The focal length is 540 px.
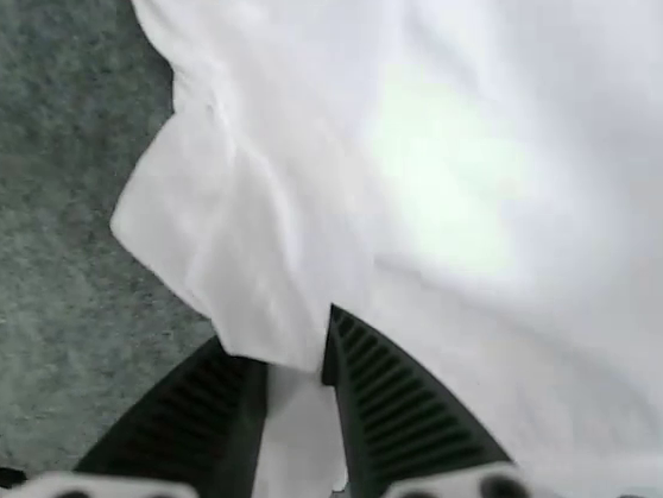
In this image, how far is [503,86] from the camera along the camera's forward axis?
133mm

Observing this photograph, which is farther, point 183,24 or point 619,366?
point 619,366

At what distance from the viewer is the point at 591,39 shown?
12.7cm

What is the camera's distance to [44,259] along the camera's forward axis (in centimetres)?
18.0

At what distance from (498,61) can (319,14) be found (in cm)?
4.4

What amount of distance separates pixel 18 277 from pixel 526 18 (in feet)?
0.573

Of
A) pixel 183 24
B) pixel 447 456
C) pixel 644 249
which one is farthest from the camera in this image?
pixel 644 249

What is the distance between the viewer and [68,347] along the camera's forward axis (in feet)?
0.655

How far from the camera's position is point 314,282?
14.4cm

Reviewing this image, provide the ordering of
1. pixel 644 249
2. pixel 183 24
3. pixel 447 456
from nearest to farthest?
pixel 447 456
pixel 183 24
pixel 644 249

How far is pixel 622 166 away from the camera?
0.141 m

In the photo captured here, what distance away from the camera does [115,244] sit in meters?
0.175

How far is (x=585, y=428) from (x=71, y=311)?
0.582ft

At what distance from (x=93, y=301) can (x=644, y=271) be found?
17.5cm

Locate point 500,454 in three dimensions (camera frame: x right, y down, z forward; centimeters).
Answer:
(2.7, 3.2, 8.5)

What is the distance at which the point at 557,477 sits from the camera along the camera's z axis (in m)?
0.179

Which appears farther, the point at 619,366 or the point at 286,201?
the point at 619,366

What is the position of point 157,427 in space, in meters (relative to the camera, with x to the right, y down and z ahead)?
(-0.029, 0.030, 0.090)

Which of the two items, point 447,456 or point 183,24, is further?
point 183,24

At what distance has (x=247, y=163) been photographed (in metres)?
0.141

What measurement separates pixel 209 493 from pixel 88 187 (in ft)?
0.382

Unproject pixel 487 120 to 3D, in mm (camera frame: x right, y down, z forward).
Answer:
(40, -33, 138)

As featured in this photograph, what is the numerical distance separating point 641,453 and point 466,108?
13.0 cm
